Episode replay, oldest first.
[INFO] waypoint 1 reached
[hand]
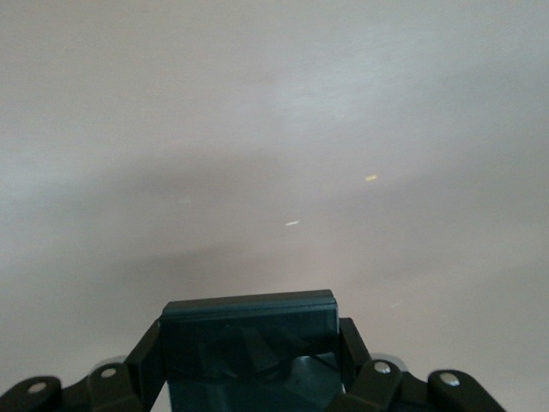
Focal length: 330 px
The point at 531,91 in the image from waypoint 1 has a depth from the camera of 0.299 m.
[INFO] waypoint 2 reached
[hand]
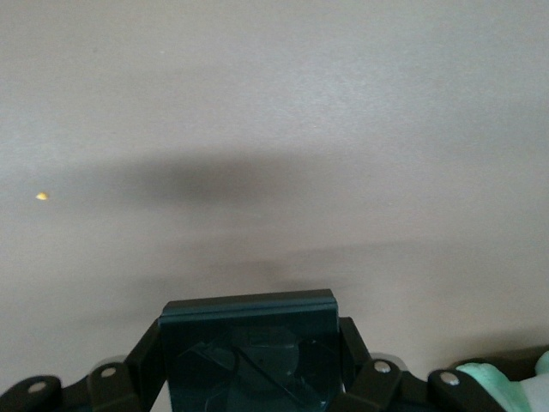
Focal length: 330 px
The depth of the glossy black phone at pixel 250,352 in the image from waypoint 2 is 0.141 m.
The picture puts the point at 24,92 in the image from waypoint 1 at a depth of 0.263 m.
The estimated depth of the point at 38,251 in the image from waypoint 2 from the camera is 0.207 m.
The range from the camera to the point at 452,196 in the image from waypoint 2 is 0.202 m.
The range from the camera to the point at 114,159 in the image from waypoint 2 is 0.196 m.
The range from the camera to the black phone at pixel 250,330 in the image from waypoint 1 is 0.144 m.
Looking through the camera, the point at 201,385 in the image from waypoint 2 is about 0.142 m away.
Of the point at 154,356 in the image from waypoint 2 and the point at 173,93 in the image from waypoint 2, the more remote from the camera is the point at 173,93 in the image from waypoint 2.
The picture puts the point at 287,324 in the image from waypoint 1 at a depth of 0.144 m.
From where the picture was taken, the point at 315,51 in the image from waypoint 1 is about 0.276 m away.
